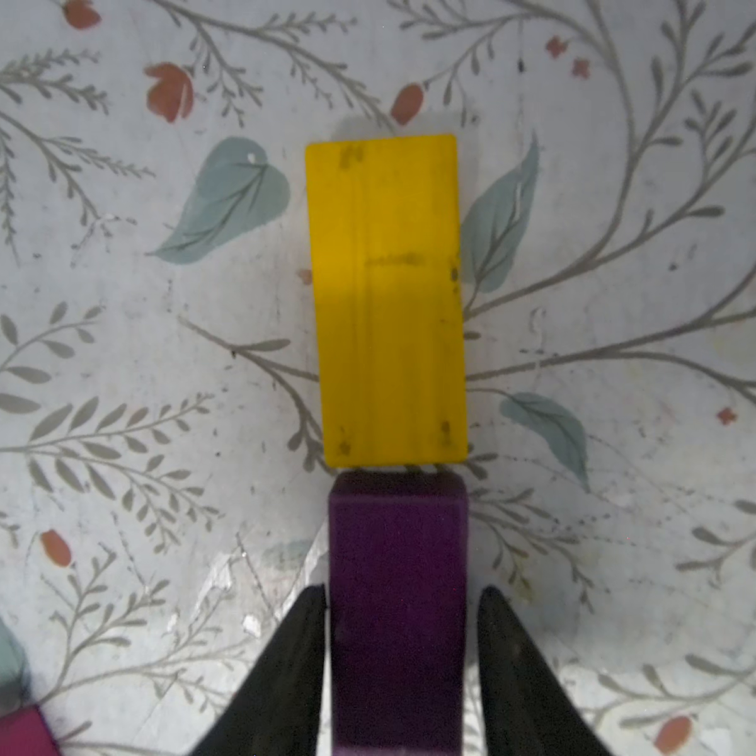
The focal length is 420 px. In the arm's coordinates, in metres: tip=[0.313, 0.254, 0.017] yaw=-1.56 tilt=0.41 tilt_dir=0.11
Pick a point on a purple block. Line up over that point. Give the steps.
Purple block: pixel (397, 603)
Spot straight below the gripper: (406, 612)
Error right in the image ≈ -0.002 m
Error up in the image ≈ 0.006 m
Image right, in the arm's axes = (cos(yaw), sin(yaw)) = (cos(-1.56), sin(-1.56)) = (0.011, -1.000)
Image up, in the arm's axes = (-sin(yaw), cos(yaw)) = (1.000, 0.011)
Move = error right × image right + error up × image up = -0.002 × (0.011, -1.000) + 0.006 × (1.000, 0.011) = (0.006, 0.002) m
New position = tip + move = (0.313, 0.254) + (0.006, 0.002) = (0.319, 0.256) m
Distance to move = √(0.006² + 0.002²) = 0.006 m
Lined up before the move (within 0.02 m)? 0.006 < 0.02, so yes
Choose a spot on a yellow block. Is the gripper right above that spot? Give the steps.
Yellow block: pixel (389, 300)
Spot straight below the gripper: (406, 612)
Error right in the image ≈ -0.004 m
Error up in the image ≈ 0.064 m
Image right, in the arm's axes = (cos(yaw), sin(yaw)) = (cos(-1.56), sin(-1.56)) = (0.011, -1.000)
Image up, in the arm's axes = (-sin(yaw), cos(yaw)) = (1.000, 0.011)
Move = error right × image right + error up × image up = -0.004 × (0.011, -1.000) + 0.064 × (1.000, 0.011) = (0.064, 0.005) m
New position = tip + move = (0.313, 0.254) + (0.064, 0.005) = (0.377, 0.259) m
Distance to move = √(0.064² + 0.005²) = 0.064 m
Lined up (within 0.02 m)? 0.064 ≥ 0.02, so no
